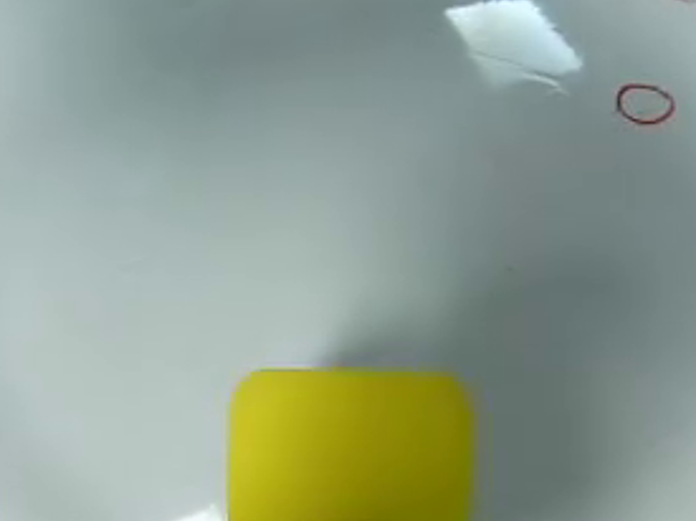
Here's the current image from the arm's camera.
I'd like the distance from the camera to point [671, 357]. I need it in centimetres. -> 17.7 centimetres
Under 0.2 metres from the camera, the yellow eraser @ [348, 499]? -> Yes
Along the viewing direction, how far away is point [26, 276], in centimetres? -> 18.0 centimetres
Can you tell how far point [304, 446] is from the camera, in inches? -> 3.7 inches
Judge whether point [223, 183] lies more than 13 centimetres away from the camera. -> Yes
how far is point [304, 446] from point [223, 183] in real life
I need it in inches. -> 4.9 inches
